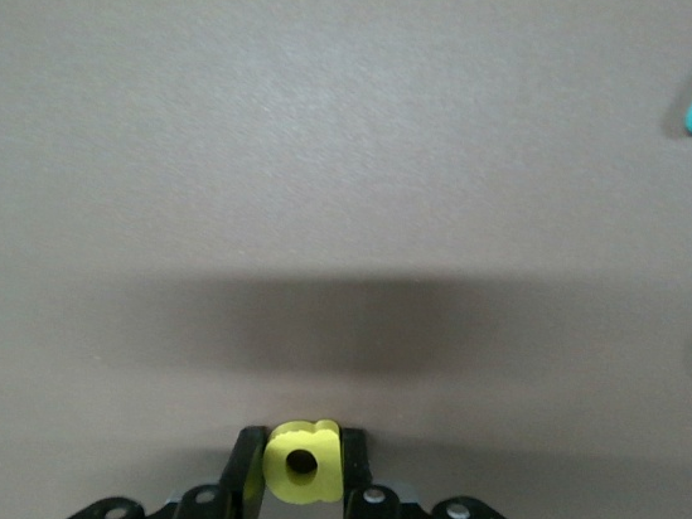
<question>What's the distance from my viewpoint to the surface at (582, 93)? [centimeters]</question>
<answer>14 cm</answer>
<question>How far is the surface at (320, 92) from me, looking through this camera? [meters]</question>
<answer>0.14 m</answer>
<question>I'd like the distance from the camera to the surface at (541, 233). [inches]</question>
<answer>6 in</answer>
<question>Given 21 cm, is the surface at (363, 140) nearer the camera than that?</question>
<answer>Yes</answer>
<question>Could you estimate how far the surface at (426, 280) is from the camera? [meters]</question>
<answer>0.15 m</answer>
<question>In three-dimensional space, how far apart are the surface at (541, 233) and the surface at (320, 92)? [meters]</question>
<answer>0.08 m</answer>
